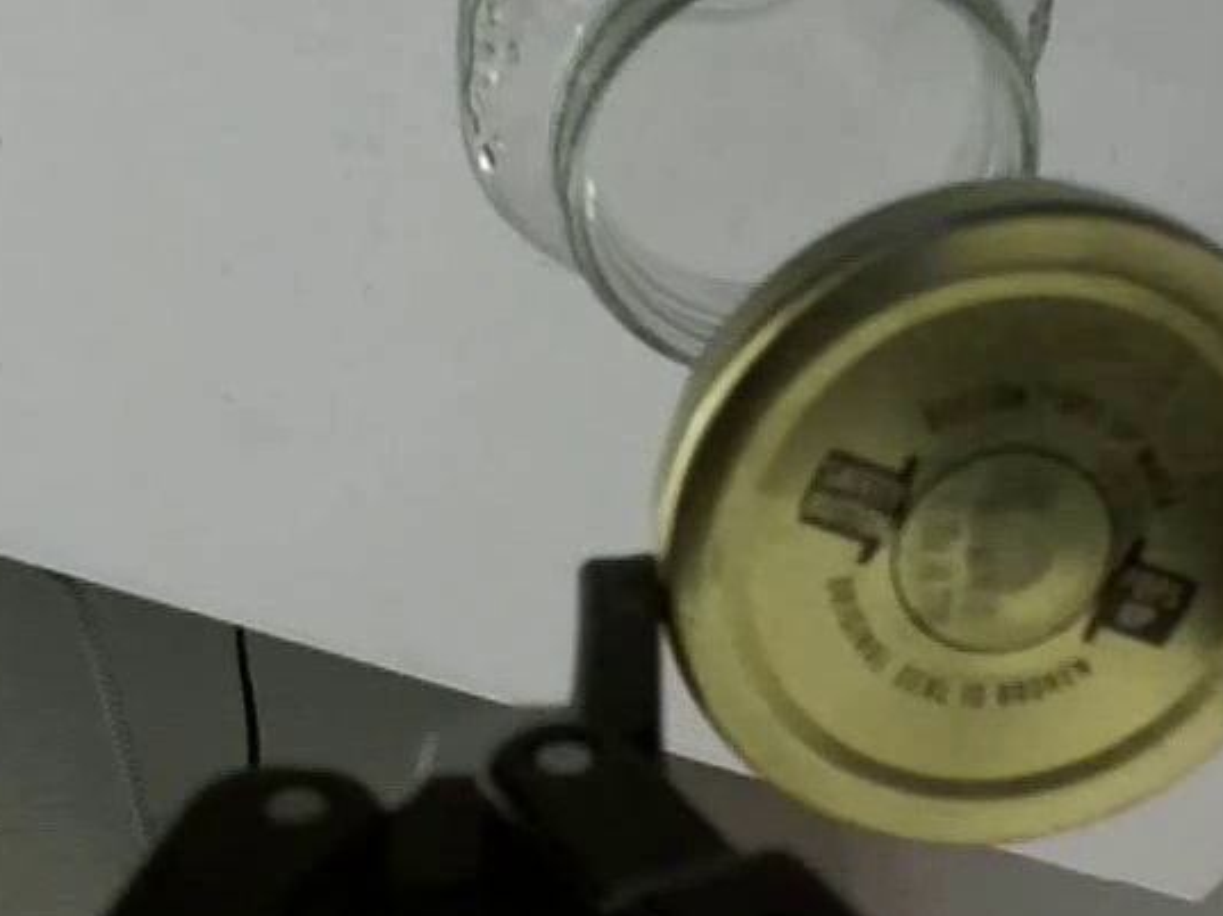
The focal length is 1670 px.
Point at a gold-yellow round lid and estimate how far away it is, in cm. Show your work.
Location: (1003, 472)
Opposite edges: (892, 830), (1102, 199)
Span in pixels = √((1102 - 892)² + (830 - 199)²) = 665 px
Actual span ≈ 6.8 cm
Depth = focal length · actual span / span in pixels = 1670 · 6.8 / 665 = 17.1 cm
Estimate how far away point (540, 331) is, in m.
0.412
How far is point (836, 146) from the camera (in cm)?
20.7
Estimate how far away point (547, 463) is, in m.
0.437
